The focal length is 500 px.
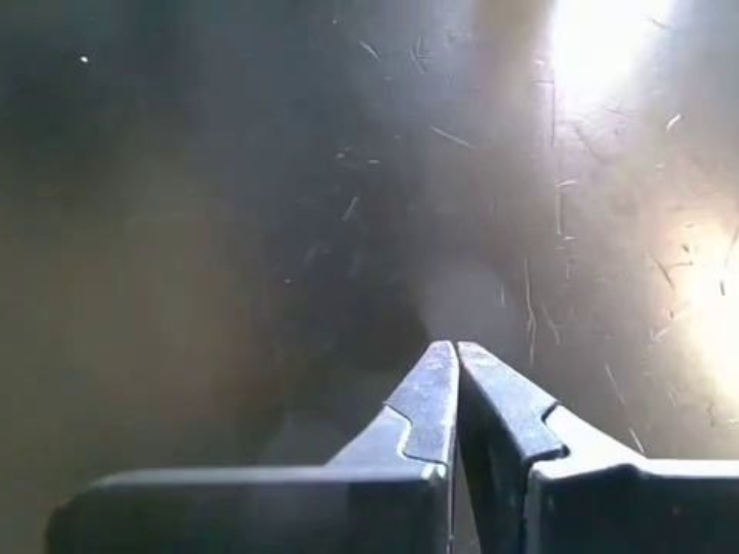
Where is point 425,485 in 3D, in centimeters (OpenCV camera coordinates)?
(0.4, 1.5, 3.5)

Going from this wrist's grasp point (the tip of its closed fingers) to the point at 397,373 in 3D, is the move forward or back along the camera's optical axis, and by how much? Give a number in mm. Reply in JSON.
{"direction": "forward", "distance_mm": 60}

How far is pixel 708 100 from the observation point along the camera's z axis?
25.2 centimetres

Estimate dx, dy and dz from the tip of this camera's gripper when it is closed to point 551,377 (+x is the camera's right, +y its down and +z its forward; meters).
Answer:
(0.047, 0.019, 0.073)

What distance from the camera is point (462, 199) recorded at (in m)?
0.194

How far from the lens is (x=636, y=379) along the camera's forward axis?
7.46 inches

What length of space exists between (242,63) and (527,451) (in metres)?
0.176

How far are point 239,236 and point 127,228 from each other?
0.033 meters

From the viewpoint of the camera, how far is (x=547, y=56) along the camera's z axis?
230 millimetres

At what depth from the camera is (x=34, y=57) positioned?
0.171 metres

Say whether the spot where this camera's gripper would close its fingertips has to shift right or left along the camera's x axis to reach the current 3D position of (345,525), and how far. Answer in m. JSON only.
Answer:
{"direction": "left", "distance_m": 0.022}

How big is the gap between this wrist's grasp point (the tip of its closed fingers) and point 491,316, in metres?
0.079

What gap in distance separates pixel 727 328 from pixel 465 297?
12.8 cm

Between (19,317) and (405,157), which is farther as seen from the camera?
(405,157)

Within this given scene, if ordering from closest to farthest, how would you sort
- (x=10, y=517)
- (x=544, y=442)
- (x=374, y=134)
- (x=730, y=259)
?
1. (x=544, y=442)
2. (x=10, y=517)
3. (x=374, y=134)
4. (x=730, y=259)

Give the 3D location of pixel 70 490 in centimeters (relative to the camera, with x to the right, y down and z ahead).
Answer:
(-7.8, 5.6, 13.8)

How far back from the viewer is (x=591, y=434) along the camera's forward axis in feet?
0.209

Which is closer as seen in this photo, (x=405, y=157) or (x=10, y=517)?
(x=10, y=517)

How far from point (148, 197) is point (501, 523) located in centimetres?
14.3

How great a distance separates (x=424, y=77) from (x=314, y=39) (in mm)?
46

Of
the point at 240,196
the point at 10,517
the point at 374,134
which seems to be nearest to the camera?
the point at 10,517

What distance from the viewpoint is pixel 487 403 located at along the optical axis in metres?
0.077

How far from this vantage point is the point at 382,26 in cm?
21.0

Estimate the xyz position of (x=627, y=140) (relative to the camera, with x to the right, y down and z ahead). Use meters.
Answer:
(0.123, -0.065, 0.227)

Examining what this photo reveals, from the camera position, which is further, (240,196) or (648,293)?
(648,293)

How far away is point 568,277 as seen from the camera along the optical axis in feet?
0.642

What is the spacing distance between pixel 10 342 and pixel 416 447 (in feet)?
0.436
